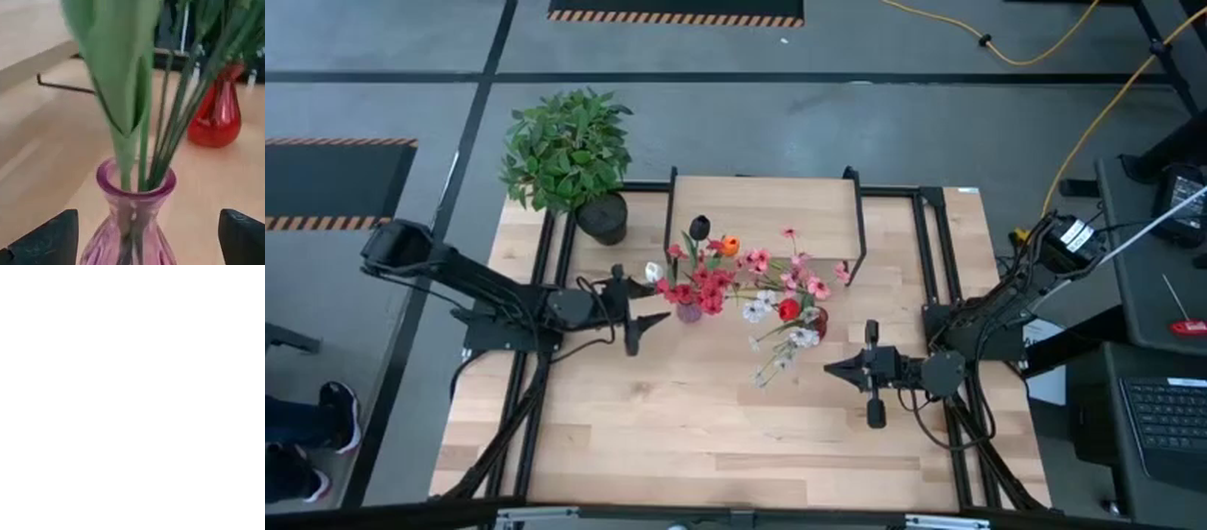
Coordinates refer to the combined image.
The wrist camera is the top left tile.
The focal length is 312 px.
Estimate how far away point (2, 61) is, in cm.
17.5
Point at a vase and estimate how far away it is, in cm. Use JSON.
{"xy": [129, 254], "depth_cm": 16.3}
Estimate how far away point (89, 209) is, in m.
0.30
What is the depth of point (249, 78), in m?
0.62
